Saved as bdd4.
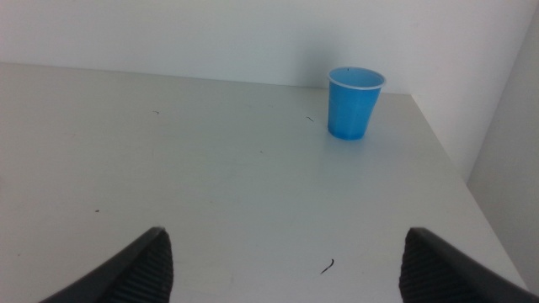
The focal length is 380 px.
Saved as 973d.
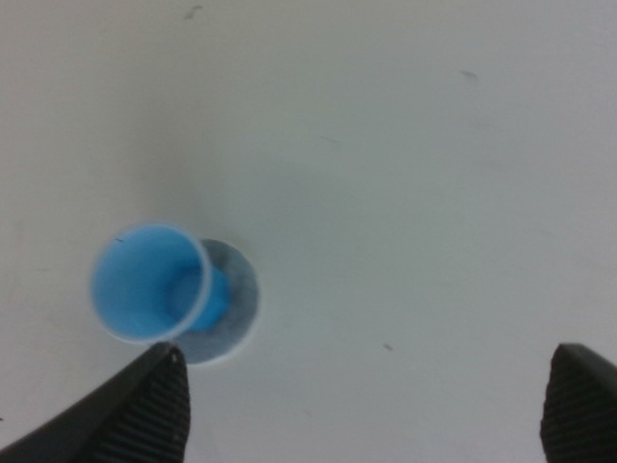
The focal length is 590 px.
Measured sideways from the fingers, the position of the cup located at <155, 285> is 12.6 centimetres to the left.
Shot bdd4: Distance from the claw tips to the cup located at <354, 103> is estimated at 35.9 centimetres.
